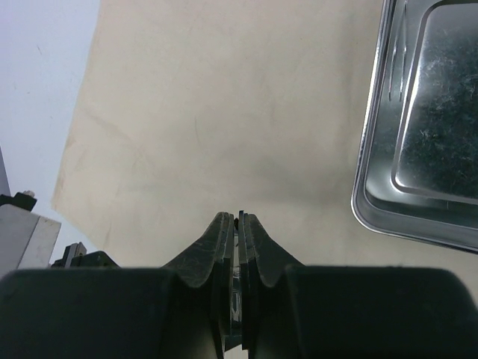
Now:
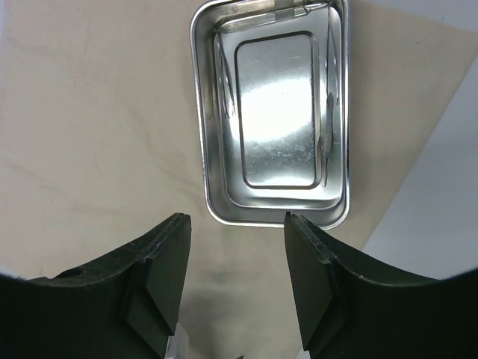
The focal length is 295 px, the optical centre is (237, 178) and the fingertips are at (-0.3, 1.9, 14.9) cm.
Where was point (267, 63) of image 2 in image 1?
[468, 35]
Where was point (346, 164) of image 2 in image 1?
out of view
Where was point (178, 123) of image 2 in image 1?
[318, 96]
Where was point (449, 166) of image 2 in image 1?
out of view
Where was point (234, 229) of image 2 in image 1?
[362, 233]
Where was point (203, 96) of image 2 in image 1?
[381, 67]
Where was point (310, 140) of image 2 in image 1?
out of view
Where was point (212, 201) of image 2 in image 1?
[357, 199]
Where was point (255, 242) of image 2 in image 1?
[386, 254]
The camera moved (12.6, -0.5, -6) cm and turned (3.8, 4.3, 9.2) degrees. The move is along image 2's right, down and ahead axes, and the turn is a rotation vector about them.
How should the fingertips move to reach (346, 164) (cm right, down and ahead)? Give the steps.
Same point in image 1: out of view, so can't triangulate
Depth: about 29.2 cm
Right of the camera = (x - centre x) * depth / focal length = (346 - 237) * 29.2 / 295 = 10.8 cm
Down from the camera = (y - centre y) * depth / focal length = (164 - 178) * 29.2 / 295 = -1.4 cm
From the fingertips = (right, down, depth) - fingertips = (10.8, -1.4, 29.2) - (-0.3, 1.9, 14.9) = (11.1, -3.3, 14.3) cm
Between the fingers? no
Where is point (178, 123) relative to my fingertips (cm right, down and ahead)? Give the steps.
Same point in image 1: (318, 96)
Lens distortion: small
Without the rotation = (318, 96) rotated by (-3.8, -4.3, -9.2) degrees = (282, 108)
Shift in x = 282 - 178 = 104 px
Pixels from centre = 282 - 237 = 45 px
Depth = (focal length * move right - pixels from centre * move ahead) / shift = (295 * 12.6 - 45 * (-6)) / 104 = (3717 - (-270)) / 104 = 3987 / 104 = 38.3 cm
Right of the camera = (x - centre x) * depth / focal length = (178 - 237) * 38.3 / 295 = -7.7 cm
Down from the camera = (y - centre y) * depth / focal length = (123 - 178) * 38.3 / 295 = -7.1 cm
From the fingertips = (right, down, depth) - fingertips = (-7.7, -7.1, 38.3) - (-0.3, 1.9, 14.9) = (-7.4, -9.0, 23.4) cm
Between the fingers? no
